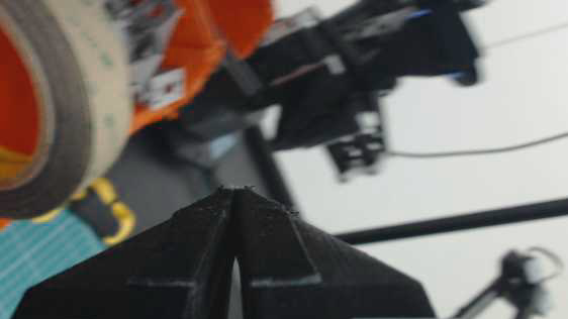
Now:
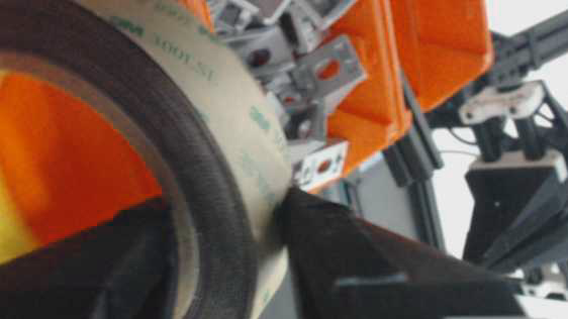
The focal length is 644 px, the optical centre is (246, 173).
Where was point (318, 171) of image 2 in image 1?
[166, 91]
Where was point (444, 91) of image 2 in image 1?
[249, 38]
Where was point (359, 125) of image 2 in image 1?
[186, 53]
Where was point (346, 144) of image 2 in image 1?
[183, 71]
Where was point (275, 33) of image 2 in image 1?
out of view
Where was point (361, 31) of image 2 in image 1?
out of view
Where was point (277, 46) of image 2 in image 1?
out of view
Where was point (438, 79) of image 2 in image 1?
[242, 30]
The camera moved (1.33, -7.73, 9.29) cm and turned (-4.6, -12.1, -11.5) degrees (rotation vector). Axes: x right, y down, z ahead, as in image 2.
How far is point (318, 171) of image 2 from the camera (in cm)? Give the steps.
In image 1: (166, 91)
Lens distortion: small
With the camera's turn undone = (166, 91) rotated by (4.6, 12.1, 11.5) degrees = (325, 37)
Parallax in y = 37 − 171 = -134 px
Pixels from centre = 37 − 173 = -136 px
Depth = (focal length × move down − pixels from centre × move ahead) ÷ parallax = (644 × (-7.73) − (-136) × 9.29) ÷ (-134) = (-4978.12 − (-1263.44)) ÷ (-134) = -3714.68 ÷ (-134) = 27.7 cm
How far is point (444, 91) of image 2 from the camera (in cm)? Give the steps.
In image 1: (249, 38)
Lens distortion: small
With the camera's turn undone = (249, 38) rotated by (4.6, 12.1, 11.5) degrees = (422, -4)
Parallax in y = -4 − 91 = -95 px
Pixels from centre = -4 − 173 = -177 px
Depth = (focal length × move down − pixels from centre × move ahead) ÷ parallax = (644 × (-7.73) − (-177) × 9.29) ÷ (-95) = (-4978.12 − (-1644.33)) ÷ (-95) = -3333.79 ÷ (-95) = 35.1 cm
